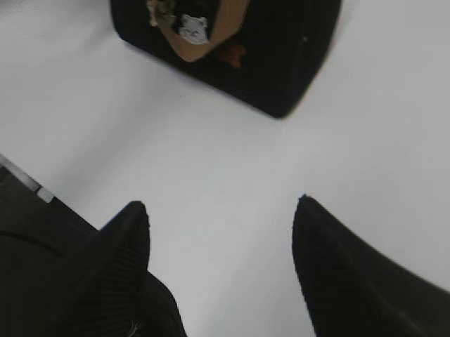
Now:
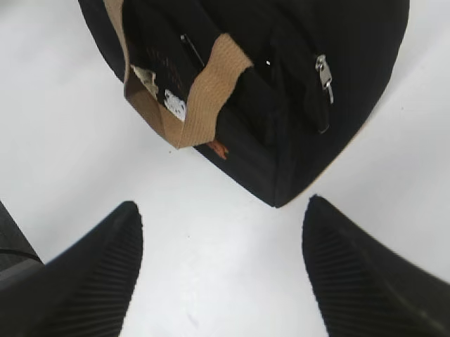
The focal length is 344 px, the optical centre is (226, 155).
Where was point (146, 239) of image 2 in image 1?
[170, 162]
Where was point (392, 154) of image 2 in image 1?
[351, 69]
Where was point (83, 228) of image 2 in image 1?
[103, 167]
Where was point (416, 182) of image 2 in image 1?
[373, 83]
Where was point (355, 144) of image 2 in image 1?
[324, 68]
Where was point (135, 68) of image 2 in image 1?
[158, 4]
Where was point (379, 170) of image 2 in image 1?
[346, 81]
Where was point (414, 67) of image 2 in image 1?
[347, 20]
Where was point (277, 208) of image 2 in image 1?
[281, 119]
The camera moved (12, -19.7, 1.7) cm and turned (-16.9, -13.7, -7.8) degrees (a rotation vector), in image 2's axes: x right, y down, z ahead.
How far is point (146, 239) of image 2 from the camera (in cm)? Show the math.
Same point in image 1: (170, 162)
Lens distortion: small
With the camera's turn undone = (170, 162) rotated by (16.9, 13.7, 7.8) degrees = (259, 56)
Shift in y = 56 - 239 = -183 px
Pixels from centre = 56 - 155 = -99 px
Depth = (focal length * move down - pixels from centre * move ahead) / shift = (344 * (-19.7) - (-99) * 1.7) / (-183) = (-6776.8 - (-168.3)) / (-183) = -6608.5 / (-183) = 36.1 cm
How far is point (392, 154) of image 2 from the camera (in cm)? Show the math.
Same point in image 1: (351, 69)
Lens distortion: small
With the camera's turn undone = (351, 69) rotated by (16.9, 13.7, 7.8) degrees = (504, -43)
Shift in y = -43 - 154 = -197 px
Pixels from centre = -43 - 155 = -198 px
Depth = (focal length * move down - pixels from centre * move ahead) / shift = (344 * (-19.7) - (-198) * 1.7) / (-197) = (-6776.8 - (-336.6)) / (-197) = -6440.2 / (-197) = 32.7 cm
